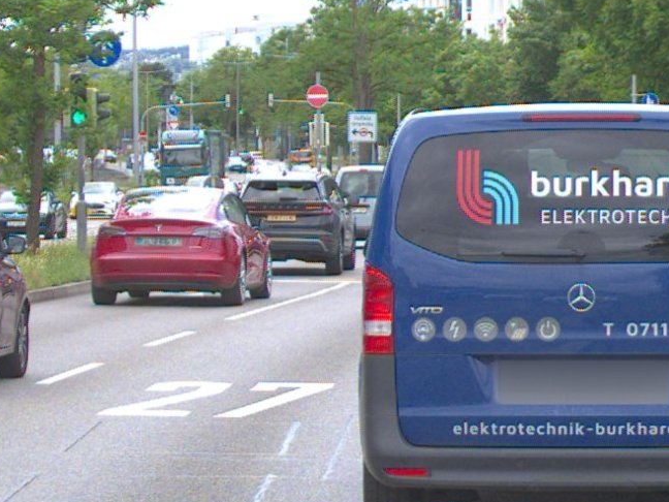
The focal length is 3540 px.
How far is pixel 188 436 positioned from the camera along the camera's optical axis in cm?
2116

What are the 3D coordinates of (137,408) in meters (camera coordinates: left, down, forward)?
(1.32, 1.05, 23.83)

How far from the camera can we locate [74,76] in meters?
49.9

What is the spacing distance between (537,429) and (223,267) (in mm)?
28037

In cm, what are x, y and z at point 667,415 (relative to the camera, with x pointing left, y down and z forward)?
(-130, 64, 1382)

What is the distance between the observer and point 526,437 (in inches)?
544

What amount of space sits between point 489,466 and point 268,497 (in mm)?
3852

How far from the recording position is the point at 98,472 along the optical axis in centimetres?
1877

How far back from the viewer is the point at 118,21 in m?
49.4

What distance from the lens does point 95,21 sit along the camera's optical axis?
49543 mm

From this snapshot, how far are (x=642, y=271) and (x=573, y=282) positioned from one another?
288 mm

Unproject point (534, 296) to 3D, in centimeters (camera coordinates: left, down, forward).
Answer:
(-78, 18, 1381)

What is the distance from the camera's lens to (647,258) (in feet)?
45.1

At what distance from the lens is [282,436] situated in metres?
21.3

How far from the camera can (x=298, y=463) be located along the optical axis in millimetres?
19392
